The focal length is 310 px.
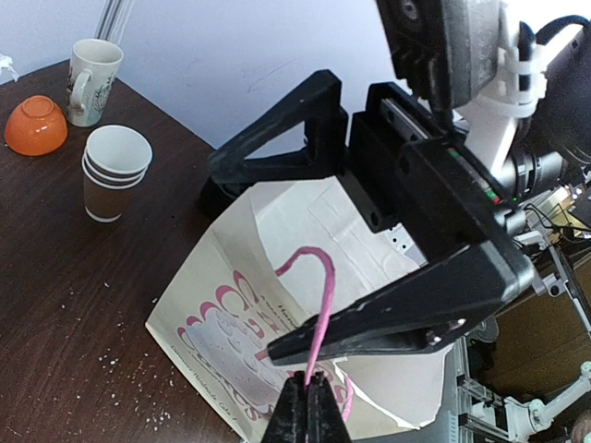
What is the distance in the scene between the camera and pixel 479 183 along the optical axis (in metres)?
0.102

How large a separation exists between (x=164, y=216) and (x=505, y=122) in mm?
474

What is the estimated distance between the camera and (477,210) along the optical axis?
0.308 ft

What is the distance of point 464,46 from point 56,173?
1.712ft

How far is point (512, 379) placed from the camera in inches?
77.73

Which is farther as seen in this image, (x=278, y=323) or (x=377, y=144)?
(x=278, y=323)

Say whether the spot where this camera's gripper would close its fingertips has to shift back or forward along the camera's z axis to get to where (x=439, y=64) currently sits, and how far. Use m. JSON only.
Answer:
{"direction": "back", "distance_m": 0.023}

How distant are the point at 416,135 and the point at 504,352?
9.630ft

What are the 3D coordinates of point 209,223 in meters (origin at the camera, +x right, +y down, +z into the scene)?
(-0.162, -0.012, 0.513)

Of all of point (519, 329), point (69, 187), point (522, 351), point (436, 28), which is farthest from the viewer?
point (519, 329)

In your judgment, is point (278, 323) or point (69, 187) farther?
point (69, 187)

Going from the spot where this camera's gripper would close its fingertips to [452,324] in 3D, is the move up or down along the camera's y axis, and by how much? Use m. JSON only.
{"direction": "up", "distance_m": 0.018}

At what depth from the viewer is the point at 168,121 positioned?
593 millimetres

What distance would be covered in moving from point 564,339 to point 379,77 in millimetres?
2562

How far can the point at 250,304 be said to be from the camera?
0.227 m

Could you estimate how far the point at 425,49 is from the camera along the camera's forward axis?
7.3cm

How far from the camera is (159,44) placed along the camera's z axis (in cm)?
56.9

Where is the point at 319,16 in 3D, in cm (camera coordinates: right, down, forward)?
(2.7, -40.5, 49.0)

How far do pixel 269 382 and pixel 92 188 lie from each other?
0.308 m

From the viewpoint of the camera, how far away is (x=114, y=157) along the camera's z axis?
0.319m

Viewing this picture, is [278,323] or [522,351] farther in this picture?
[522,351]

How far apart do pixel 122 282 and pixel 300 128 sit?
0.459 m

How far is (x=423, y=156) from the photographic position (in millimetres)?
109

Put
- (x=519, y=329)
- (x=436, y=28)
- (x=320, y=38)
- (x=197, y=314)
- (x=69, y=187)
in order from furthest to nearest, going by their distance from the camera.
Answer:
(x=519, y=329), (x=320, y=38), (x=69, y=187), (x=197, y=314), (x=436, y=28)

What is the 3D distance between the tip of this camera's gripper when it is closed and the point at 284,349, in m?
0.016

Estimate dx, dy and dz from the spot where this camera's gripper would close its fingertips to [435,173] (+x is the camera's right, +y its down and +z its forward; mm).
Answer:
(46, -73, 11)

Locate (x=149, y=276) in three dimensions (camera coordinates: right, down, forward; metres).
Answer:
(-0.214, 0.063, 0.389)
